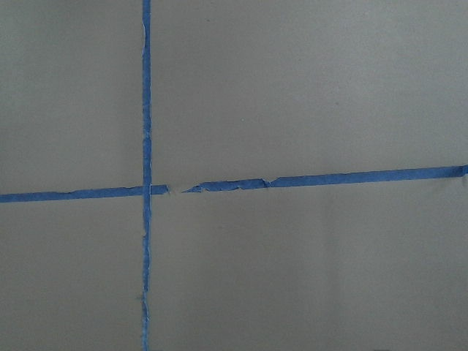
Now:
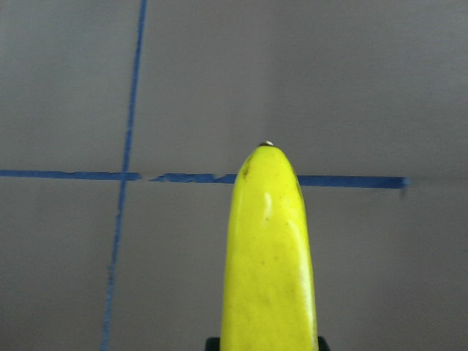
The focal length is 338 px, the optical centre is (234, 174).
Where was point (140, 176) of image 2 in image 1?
[168, 188]
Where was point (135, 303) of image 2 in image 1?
[185, 332]
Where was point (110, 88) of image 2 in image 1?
[112, 89]
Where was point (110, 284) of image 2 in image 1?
[146, 315]
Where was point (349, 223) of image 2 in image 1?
[419, 214]
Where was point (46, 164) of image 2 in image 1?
[29, 184]
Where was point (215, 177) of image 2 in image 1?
[266, 181]
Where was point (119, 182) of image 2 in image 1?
[142, 197]
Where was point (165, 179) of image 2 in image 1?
[202, 189]
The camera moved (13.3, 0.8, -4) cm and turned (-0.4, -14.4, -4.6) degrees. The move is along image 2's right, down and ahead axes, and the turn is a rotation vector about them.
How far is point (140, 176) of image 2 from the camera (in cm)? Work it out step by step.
Match in image 1: (168, 188)
Lens distortion: small
With the camera's turn undone = (168, 188) rotated by (0.4, 14.4, 4.6) degrees = (253, 184)
Disparity in x = 253 − 140 = 113 px
Pixels from centre = 253 − 234 = 19 px
Depth = (focal length × move right − pixels from centre × move ahead) ÷ disparity = (338 × 13.3 − 19 × (-4)) ÷ 113 = (4495.4 − (-76)) ÷ 113 = 4571.4 ÷ 113 = 40.5 cm
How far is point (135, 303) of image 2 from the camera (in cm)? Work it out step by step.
Match in image 1: (185, 332)
Lens distortion: small
With the camera's turn undone = (185, 332) rotated by (0.4, 14.4, 4.6) degrees = (258, 327)
Disparity in x = 258 − 135 = 123 px
Pixels from centre = 258 − 234 = 24 px
Depth = (focal length × move right − pixels from centre × move ahead) ÷ disparity = (338 × 13.3 − 24 × (-4)) ÷ 123 = (4495.4 − (-96)) ÷ 123 = 4591.4 ÷ 123 = 37.3 cm
